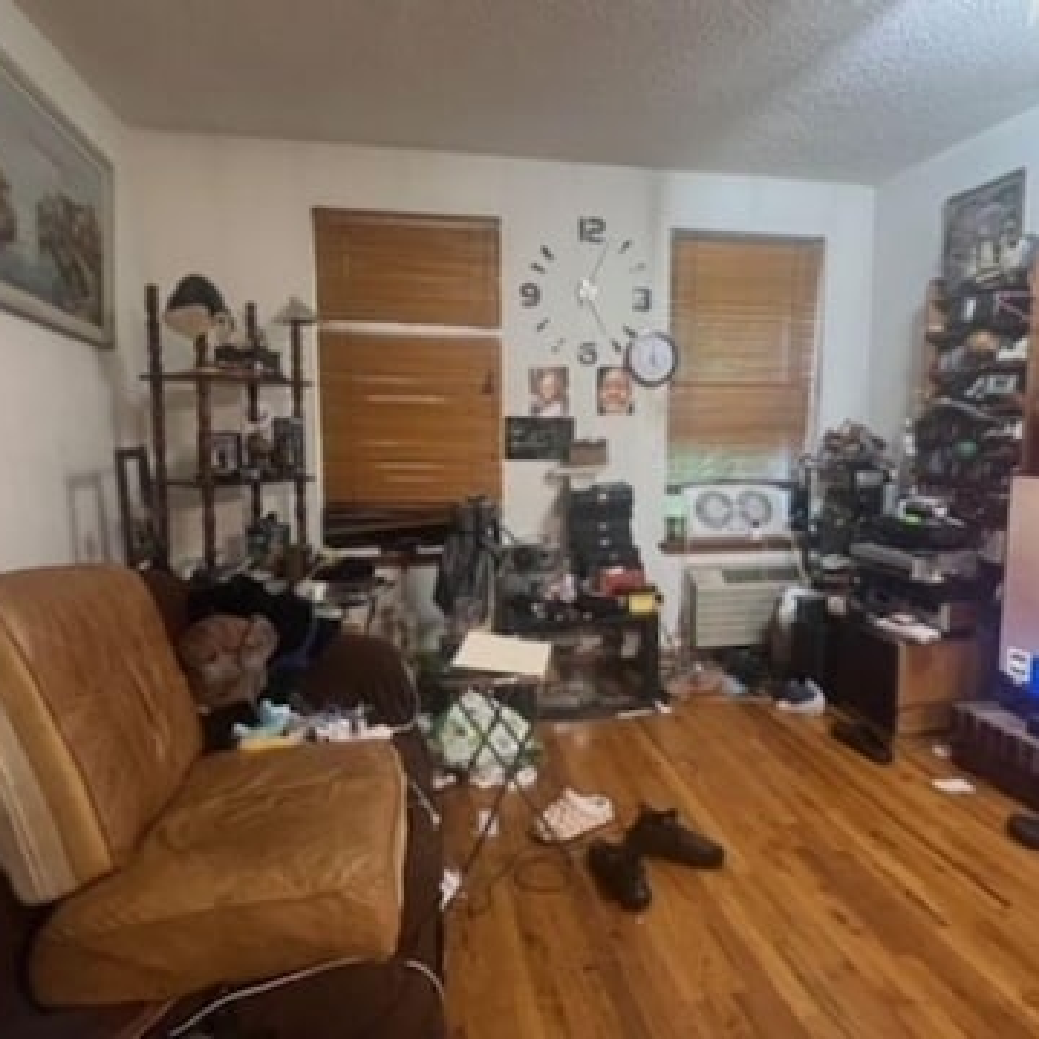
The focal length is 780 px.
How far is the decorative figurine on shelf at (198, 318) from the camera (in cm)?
293.4
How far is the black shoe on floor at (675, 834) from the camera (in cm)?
235.5
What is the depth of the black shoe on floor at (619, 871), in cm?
219.5
